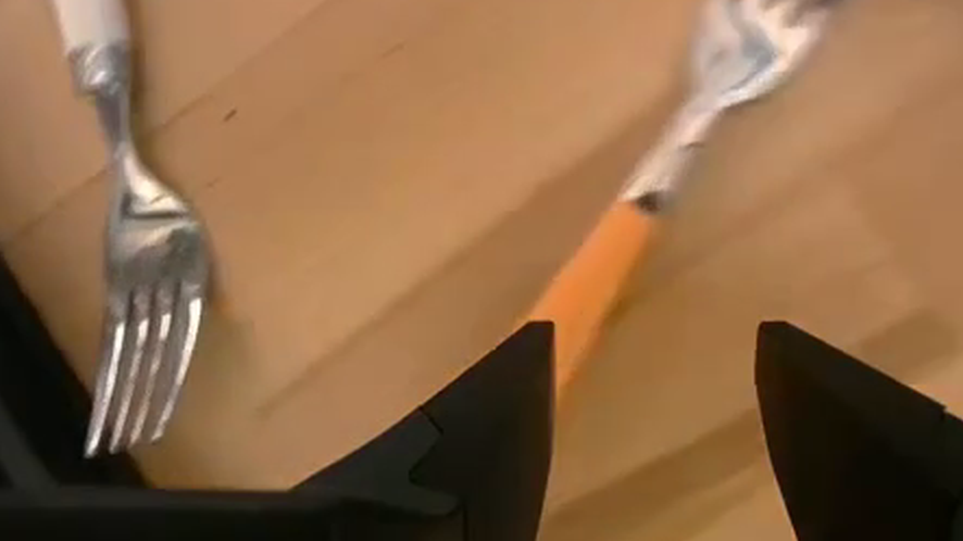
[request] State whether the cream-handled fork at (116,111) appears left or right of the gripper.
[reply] Left
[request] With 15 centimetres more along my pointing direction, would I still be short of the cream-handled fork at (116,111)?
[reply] No
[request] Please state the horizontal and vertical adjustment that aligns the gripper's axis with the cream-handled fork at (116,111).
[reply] 12.2 centimetres to the left and 2.4 centimetres up
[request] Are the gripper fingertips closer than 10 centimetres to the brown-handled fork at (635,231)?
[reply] Yes
